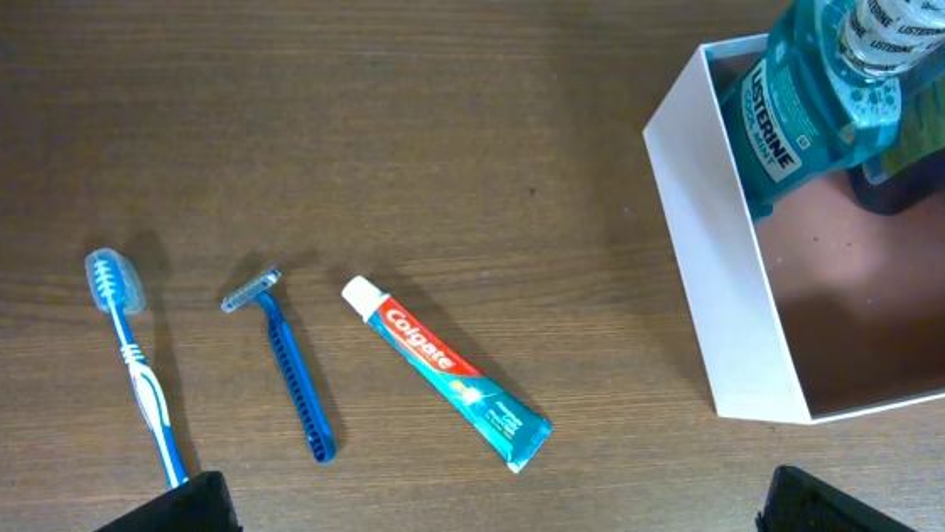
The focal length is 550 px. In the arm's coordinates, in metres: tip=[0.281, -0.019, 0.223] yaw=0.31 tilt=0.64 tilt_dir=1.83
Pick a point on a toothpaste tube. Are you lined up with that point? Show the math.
Toothpaste tube: at (512, 428)
Where the gripper would land if it went straight down: (485, 436)
Gap right in the picture ~ 0.015 m
Gap up in the picture ~ 0.006 m
Picture right, in the arm's axes = (cos(yaw), sin(yaw)) = (cos(0.31), sin(0.31)) = (0.952, 0.305)
Picture up, in the arm's axes = (-sin(yaw), cos(yaw)) = (-0.305, 0.952)
Move = gap right * picture right + gap up * picture up = 0.015 * (0.952, 0.305) + 0.006 * (-0.305, 0.952) = (0.012, 0.010) m
Goal = tip + move = (0.281, -0.019) + (0.012, 0.010) = (0.293, -0.009) m
Length of the move = sqrt(0.012**2 + 0.010**2) = 0.016 m
Lined up (within 0.02 m)? 0.016 < 0.02, so yes
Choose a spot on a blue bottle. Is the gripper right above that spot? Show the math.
Blue bottle: at (812, 107)
Where the gripper would land if it went straight down: (485, 436)
Gap right in the picture ~ 0.137 m
Gap up in the picture ~ 0.145 m
Picture right, in the arm's axes = (cos(yaw), sin(yaw)) = (cos(0.31), sin(0.31)) = (0.952, 0.305)
Picture up, in the arm's axes = (-sin(yaw), cos(yaw)) = (-0.305, 0.952)
Move = gap right * picture right + gap up * picture up = 0.137 * (0.952, 0.305) + 0.145 * (-0.305, 0.952) = (0.086, 0.180) m
Goal = tip + move = (0.281, -0.019) + (0.086, 0.180) = (0.367, 0.161) m
Length of the move = sqrt(0.086**2 + 0.180**2) = 0.199 m
Lined up (within 0.02 m)? 0.199 >= 0.02, so no
